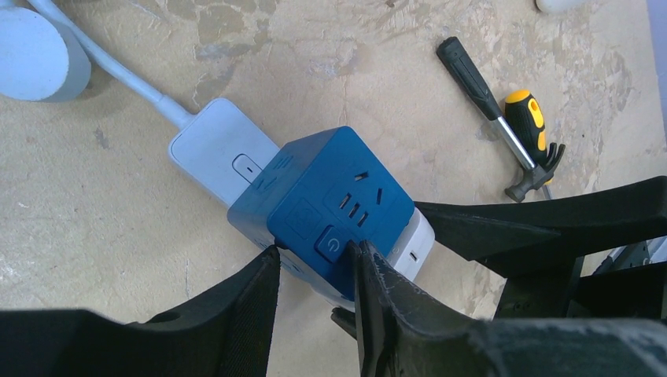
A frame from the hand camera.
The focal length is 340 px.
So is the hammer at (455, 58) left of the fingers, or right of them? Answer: right
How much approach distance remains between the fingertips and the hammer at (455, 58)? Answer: roughly 18.3 cm
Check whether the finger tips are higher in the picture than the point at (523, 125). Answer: no
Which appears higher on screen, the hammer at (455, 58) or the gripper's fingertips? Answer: the hammer at (455, 58)
